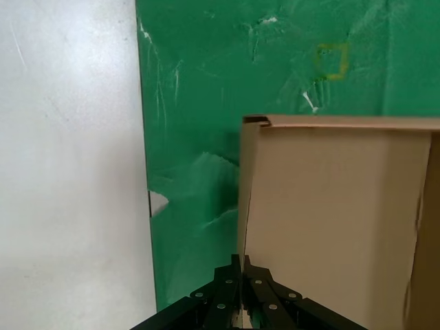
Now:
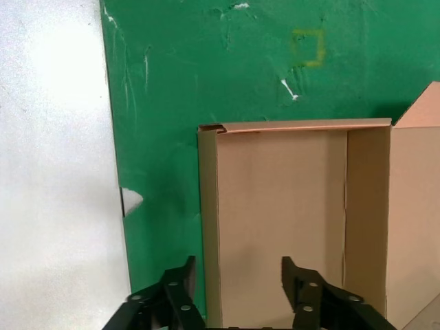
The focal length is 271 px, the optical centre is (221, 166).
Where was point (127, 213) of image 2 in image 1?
[154, 214]
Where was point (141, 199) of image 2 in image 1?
[166, 201]
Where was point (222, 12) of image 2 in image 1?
[250, 27]
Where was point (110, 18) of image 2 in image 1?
[145, 34]
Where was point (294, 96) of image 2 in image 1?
[314, 108]
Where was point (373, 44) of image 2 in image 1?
[397, 57]
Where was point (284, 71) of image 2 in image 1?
[306, 83]
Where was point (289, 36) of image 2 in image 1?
[314, 49]
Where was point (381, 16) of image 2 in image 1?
[408, 28]
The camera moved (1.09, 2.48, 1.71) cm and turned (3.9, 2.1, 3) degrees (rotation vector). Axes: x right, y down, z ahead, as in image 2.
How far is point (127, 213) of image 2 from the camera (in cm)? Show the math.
In image 1: (154, 214)
Lens distortion: small
With the camera's turn undone = (154, 214) rotated by (-3.9, -2.1, -3) degrees = (145, 238)
Disparity in y = 238 - 213 = 25 px
Pixels from centre = 238 - 166 = 72 px
Depth = (focal length * move down - pixels from centre * move ahead) / disparity = (271 * 2.48 - 72 * 1.71) / 25 = (672.08 - 123.12) / 25 = 548.96 / 25 = 22.0 cm
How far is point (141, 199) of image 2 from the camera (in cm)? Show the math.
In image 1: (166, 201)
Lens distortion: small
With the camera's turn undone = (166, 201) rotated by (-3.9, -2.1, -3) degrees = (157, 223)
Disparity in y = 223 - 199 = 24 px
Pixels from centre = 223 - 166 = 57 px
Depth = (focal length * move down - pixels from centre * move ahead) / disparity = (271 * 2.48 - 57 * 1.71) / 24 = (672.08 - 97.47) / 24 = 574.61 / 24 = 23.9 cm
